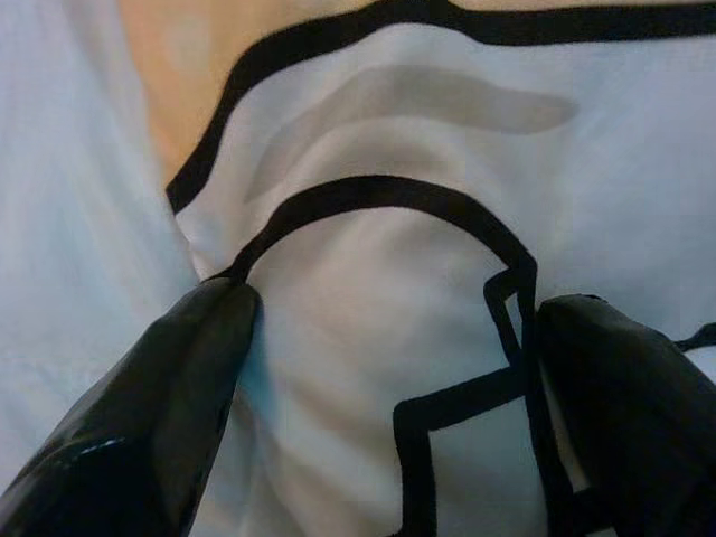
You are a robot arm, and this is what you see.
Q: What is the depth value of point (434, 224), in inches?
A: Roughly 3.3 in.
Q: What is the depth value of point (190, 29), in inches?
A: Roughly 3.4 in.
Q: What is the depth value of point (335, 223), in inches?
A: Roughly 3.4 in.
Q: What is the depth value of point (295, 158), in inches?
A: Roughly 3.4 in.
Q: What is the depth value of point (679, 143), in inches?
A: Roughly 3.2 in.
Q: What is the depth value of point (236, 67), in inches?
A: Roughly 3.3 in.
